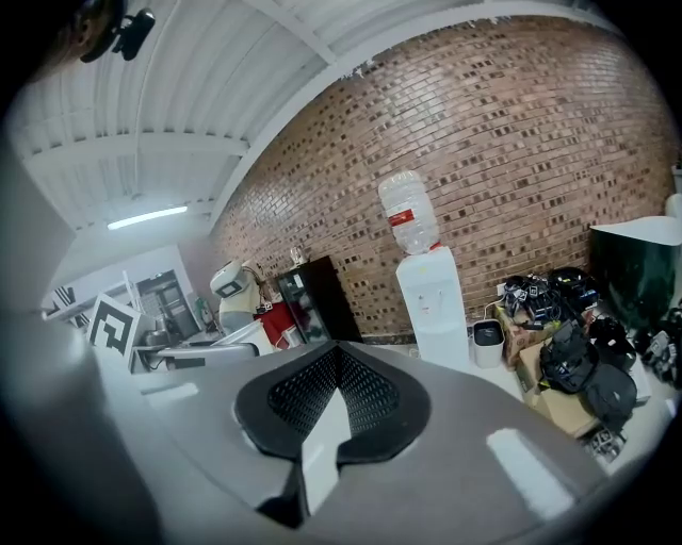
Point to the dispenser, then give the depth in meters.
(x=432, y=303), 0.8 meters
